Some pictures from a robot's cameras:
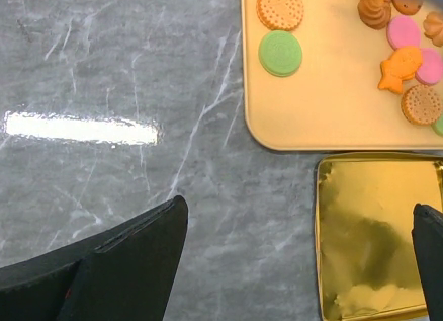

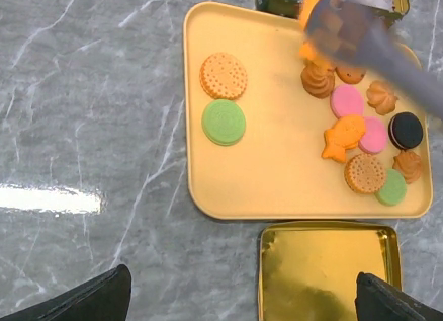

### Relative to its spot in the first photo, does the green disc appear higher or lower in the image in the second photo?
lower

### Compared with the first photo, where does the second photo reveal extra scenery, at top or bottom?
top

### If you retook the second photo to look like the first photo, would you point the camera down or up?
down

